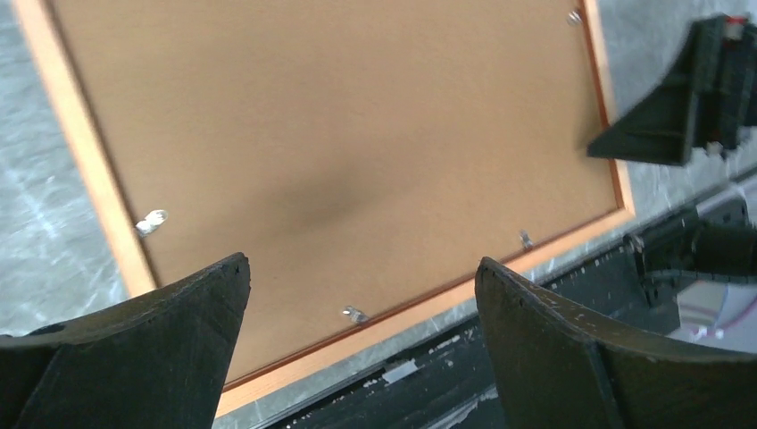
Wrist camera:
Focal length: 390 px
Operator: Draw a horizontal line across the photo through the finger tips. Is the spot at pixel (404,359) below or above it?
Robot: Below
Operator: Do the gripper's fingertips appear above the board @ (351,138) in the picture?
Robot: No
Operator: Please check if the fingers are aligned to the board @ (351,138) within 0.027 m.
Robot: No
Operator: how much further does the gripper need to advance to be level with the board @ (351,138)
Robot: Approx. 15.1 cm
